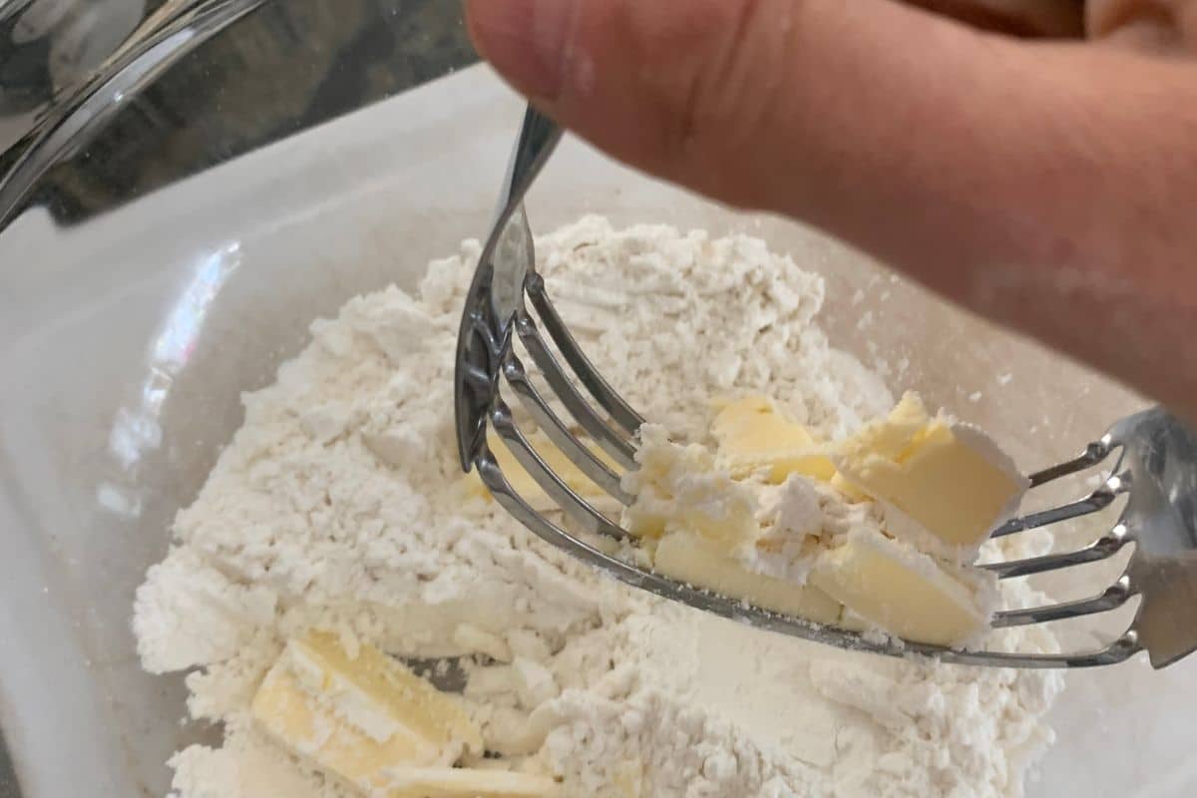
the spot at (x=159, y=646) distance from the butter cube located at (x=933, y=478): 111 millimetres
the curved metal tine located at (x=771, y=617) distance from viewpoint: 182 millimetres
point-to-point distance the curved metal tine located at (x=771, y=617)–the spot at (x=21, y=45): 134 millimetres
